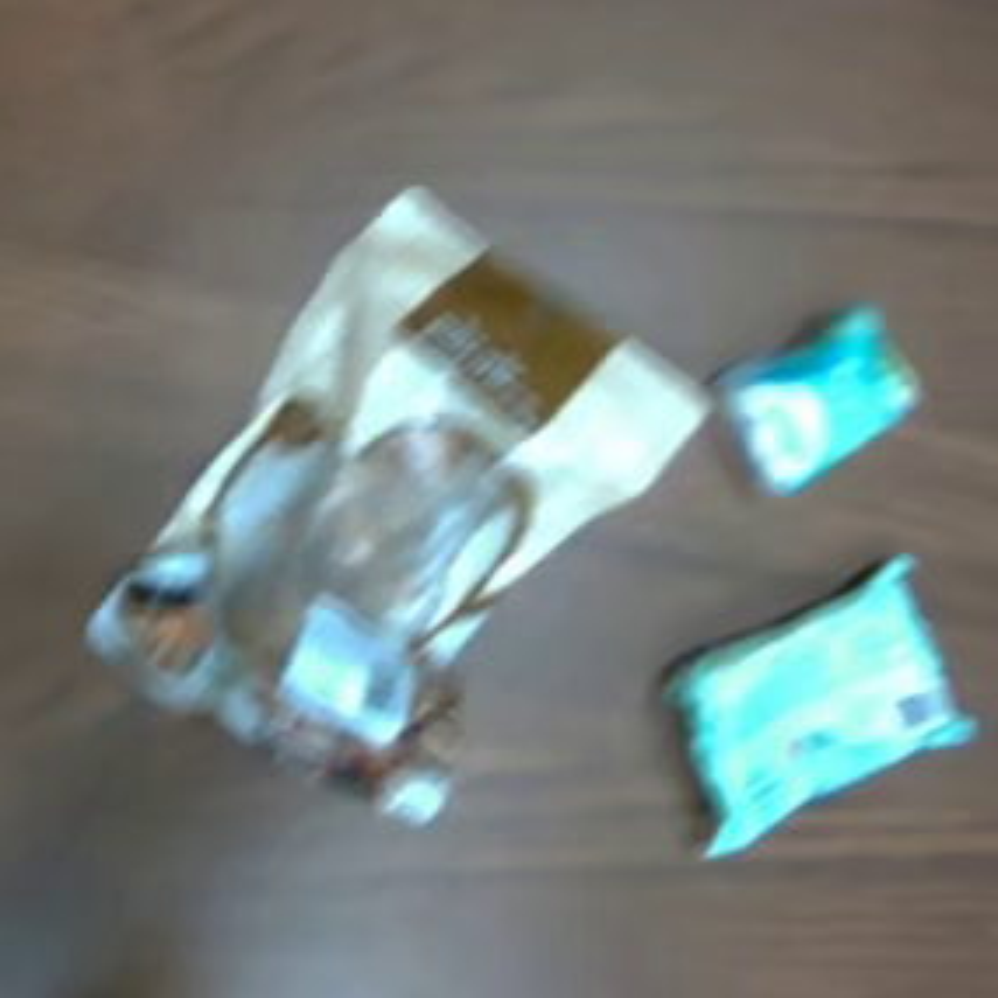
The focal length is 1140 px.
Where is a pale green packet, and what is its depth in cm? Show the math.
Pixel: (814, 698)
Edges: (771, 629), (846, 787)
Apparent span = √((846 - 771)² + (787 - 629)²) = 175 px
True span ≈ 6.9 cm
Depth = focal length × true span / apparent span = 1140 × 6.9 / 175 = 44.9 cm
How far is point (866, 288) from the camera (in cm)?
50.6
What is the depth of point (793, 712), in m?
0.453
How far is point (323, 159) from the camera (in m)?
0.483
